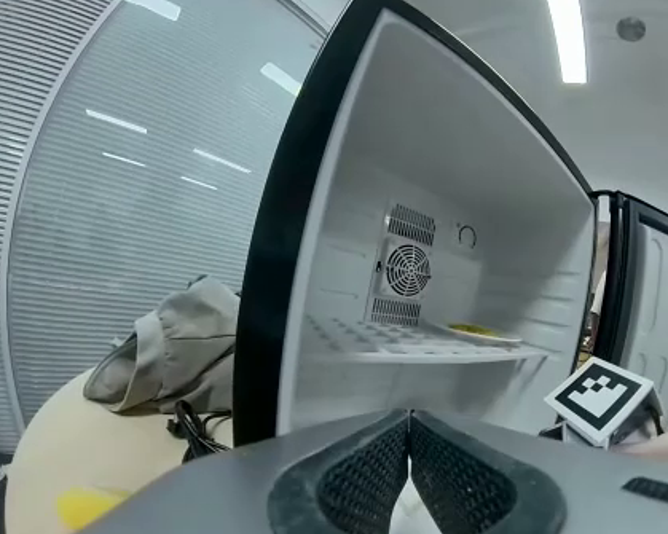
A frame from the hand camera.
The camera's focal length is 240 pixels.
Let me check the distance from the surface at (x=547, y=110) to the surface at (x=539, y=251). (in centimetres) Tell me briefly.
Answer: Straight-line distance, the surface at (x=547, y=110) to the surface at (x=539, y=251): 335.3 cm.
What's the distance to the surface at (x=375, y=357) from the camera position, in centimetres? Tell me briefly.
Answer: From the lens, the surface at (x=375, y=357) is about 17.1 cm away.
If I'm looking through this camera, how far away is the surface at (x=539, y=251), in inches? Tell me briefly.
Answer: The camera is separated from the surface at (x=539, y=251) by 11.6 in.
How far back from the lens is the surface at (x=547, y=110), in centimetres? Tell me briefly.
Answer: The z-distance from the camera to the surface at (x=547, y=110) is 193.9 cm.
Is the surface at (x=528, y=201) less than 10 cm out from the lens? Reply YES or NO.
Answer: NO
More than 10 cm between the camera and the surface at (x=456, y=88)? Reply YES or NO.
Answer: YES
